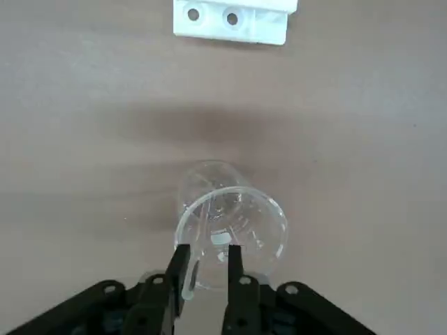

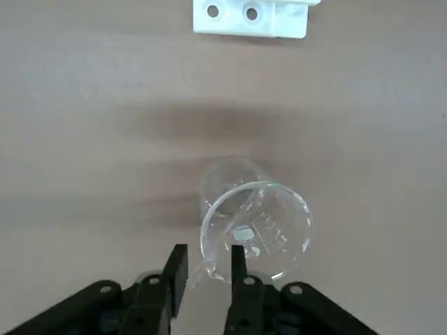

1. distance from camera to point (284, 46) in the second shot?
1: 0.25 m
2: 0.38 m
1: 0.25 m
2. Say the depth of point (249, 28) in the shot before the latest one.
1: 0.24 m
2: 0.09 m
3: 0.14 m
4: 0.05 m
1: 0.24 m
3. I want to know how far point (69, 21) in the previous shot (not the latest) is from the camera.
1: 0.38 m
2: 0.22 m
2: 0.22 m
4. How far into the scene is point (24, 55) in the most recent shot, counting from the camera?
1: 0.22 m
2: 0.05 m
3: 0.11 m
1: 0.22 m
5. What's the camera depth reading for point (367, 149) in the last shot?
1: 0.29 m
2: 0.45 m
1: 0.29 m
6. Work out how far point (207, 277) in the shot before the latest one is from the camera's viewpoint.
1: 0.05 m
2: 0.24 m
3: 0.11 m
2: 0.24 m
